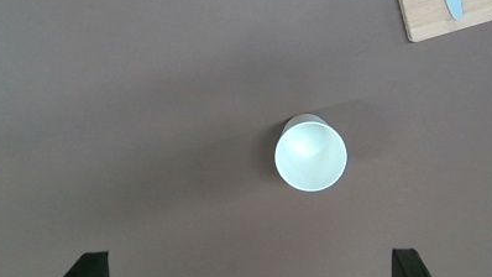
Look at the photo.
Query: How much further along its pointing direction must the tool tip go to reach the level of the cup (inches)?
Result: about 15.8 in
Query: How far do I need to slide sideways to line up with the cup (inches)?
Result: right by 1.9 in
